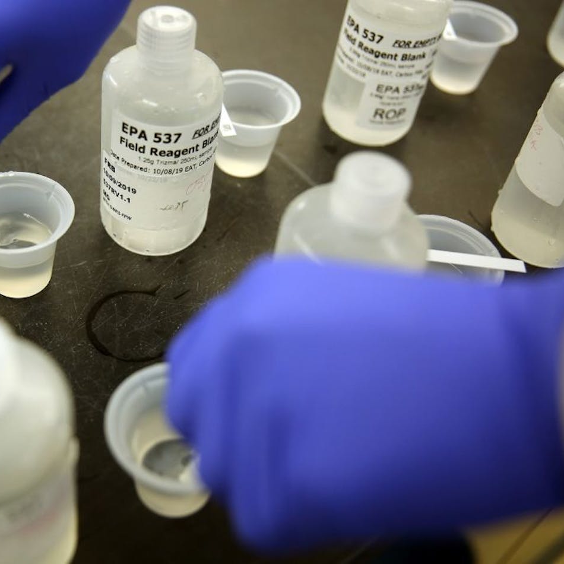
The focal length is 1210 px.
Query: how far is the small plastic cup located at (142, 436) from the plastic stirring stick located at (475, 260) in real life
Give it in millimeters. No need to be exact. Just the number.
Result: 187
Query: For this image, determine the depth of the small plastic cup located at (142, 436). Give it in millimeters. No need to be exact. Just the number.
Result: 540
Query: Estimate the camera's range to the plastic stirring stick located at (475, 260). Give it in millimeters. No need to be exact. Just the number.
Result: 590
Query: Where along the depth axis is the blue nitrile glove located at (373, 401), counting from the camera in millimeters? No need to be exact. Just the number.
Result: 438
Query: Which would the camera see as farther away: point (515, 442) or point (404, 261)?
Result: point (404, 261)
